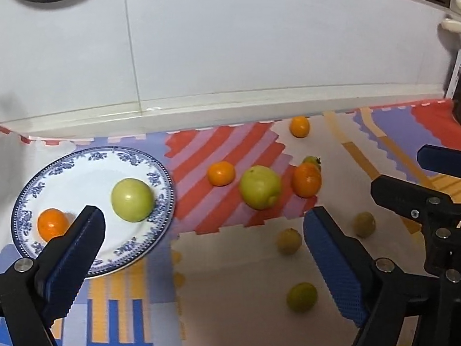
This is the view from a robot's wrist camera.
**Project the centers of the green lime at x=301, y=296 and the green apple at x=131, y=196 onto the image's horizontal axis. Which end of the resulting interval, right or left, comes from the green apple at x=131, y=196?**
left

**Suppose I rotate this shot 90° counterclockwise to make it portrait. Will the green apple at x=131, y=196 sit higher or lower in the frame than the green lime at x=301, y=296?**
lower

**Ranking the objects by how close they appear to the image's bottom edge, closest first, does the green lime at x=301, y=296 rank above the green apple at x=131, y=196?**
yes

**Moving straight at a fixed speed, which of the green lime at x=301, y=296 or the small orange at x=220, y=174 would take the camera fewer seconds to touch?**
the green lime

